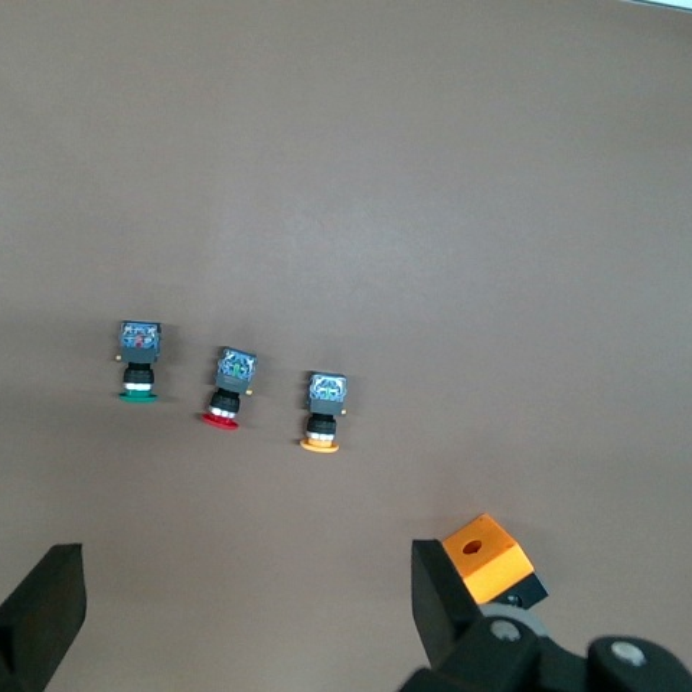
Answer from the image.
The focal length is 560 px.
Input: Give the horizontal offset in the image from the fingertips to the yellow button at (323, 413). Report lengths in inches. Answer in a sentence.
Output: The TCP must translate sideways to align with the yellow button at (323, 413), by 2.1 in right.
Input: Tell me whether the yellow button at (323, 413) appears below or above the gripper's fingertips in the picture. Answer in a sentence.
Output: The yellow button at (323, 413) appears above the gripper's fingertips in the picture.
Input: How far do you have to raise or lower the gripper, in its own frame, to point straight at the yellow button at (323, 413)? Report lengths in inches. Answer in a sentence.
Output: For the arm to point straight at the yellow button at (323, 413), its up/down shift in the gripper frame is 1.9 in down.
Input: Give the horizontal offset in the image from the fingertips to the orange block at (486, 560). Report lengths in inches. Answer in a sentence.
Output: The TCP must translate sideways to align with the orange block at (486, 560), by 8.2 in right.
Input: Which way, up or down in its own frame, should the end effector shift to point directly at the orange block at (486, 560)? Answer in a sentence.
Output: To aim directly at the orange block at (486, 560), the end effector must shift, in its own frame, down.
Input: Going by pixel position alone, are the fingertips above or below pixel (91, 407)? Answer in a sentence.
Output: The fingertips appear below pixel (91, 407) in the picture.
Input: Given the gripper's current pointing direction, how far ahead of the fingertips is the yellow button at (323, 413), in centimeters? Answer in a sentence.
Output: Moving straight along its axis, the tool tip reaches the level of the yellow button at (323, 413) after 38.6 cm.
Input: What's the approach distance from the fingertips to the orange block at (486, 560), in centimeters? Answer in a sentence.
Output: Projected onto the approach axis, the distance from the fingertips to the orange block at (486, 560) comes to 34.9 cm.
